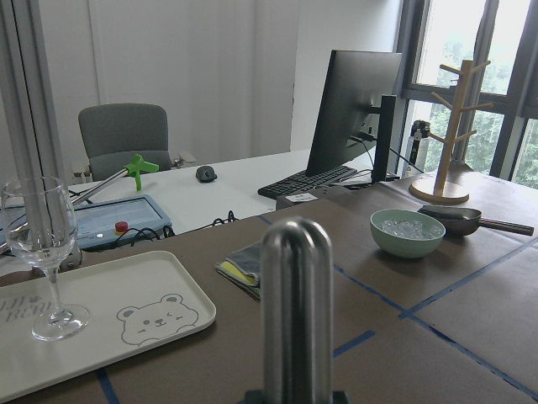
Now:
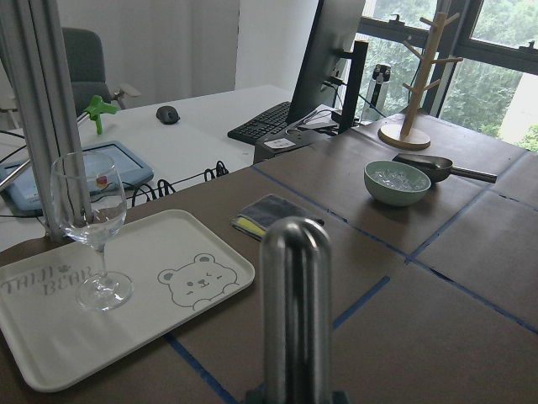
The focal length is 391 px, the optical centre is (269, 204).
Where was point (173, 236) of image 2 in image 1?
[151, 275]
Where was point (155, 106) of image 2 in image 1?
[197, 167]
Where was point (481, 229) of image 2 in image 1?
[511, 287]
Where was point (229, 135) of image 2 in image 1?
[260, 192]
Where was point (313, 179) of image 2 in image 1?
hidden
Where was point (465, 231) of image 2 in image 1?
[488, 288]
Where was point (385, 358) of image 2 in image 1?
out of view
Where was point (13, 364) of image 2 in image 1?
out of view
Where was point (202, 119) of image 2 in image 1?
[236, 178]
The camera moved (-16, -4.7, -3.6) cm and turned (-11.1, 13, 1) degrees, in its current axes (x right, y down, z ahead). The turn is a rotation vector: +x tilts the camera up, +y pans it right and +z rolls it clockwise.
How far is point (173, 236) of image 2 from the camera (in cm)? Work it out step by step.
Match in image 1: (151, 275)
Lens distortion: small
Corrected for the turn = (151, 275) rotated by (11.1, -13, -1) degrees = (49, 204)
Parallax in x = 49 - 173 = -124 px
Pixels from centre = 49 - 269 = -220 px
Depth = (focal length * move right - pixels from centre * move ahead) / parallax = (391 * (-16) - (-220) * (-3.6)) / (-124) = (-6256 - 792) / (-124) = -7048 / (-124) = 56.8 cm
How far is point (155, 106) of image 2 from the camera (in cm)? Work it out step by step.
Match in image 1: (197, 167)
Lens distortion: small
Corrected for the turn = (197, 167) rotated by (11.1, -13, -1) degrees = (93, 84)
Parallax in x = 93 - 155 = -62 px
Pixels from centre = 93 - 269 = -176 px
Depth = (focal length * move right - pixels from centre * move ahead) / parallax = (391 * (-16) - (-176) * (-3.6)) / (-62) = (-6256 - 633.6) / (-62) = -6889.6 / (-62) = 111.1 cm
